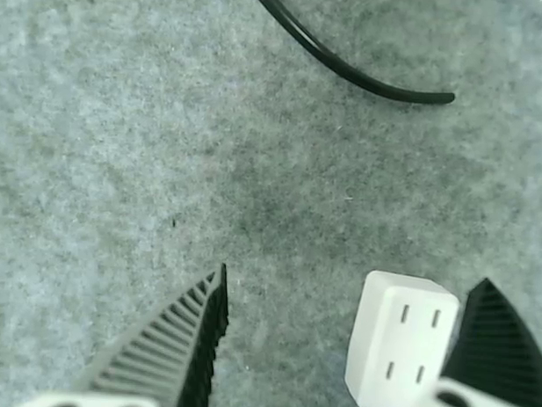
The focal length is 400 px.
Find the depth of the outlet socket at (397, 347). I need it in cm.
13.7 cm
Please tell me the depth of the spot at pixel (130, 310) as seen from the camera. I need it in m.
0.150 m
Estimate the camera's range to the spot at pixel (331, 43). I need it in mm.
118 mm
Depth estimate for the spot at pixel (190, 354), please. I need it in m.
0.084 m
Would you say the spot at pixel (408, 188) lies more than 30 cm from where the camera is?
no
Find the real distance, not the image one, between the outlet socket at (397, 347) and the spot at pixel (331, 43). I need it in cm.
10.0 cm
